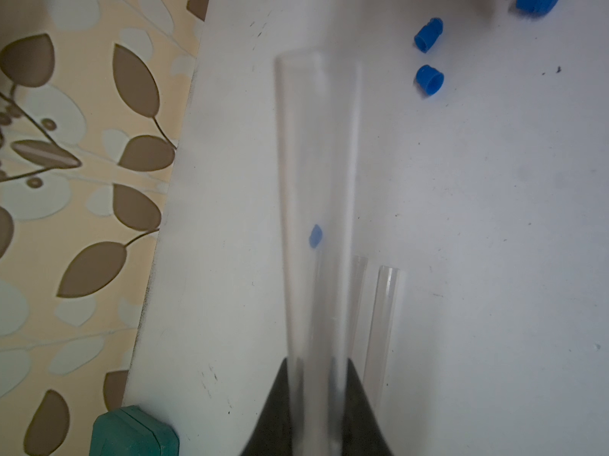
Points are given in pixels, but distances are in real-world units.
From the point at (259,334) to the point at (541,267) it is 0.261 metres.
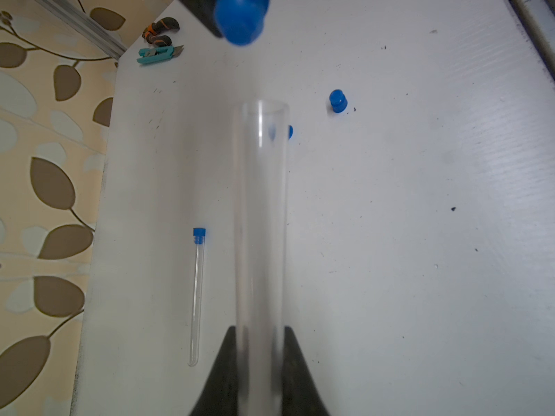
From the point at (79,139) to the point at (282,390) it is 0.702 metres.
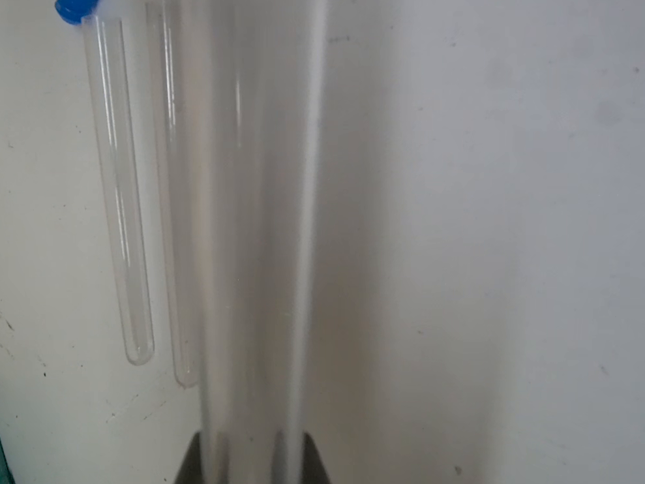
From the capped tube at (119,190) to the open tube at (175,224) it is 0.036 metres.
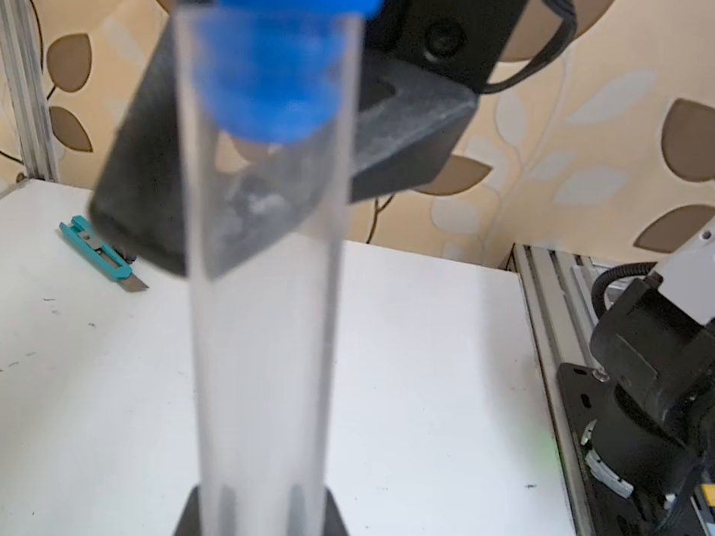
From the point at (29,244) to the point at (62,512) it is 0.350 metres.
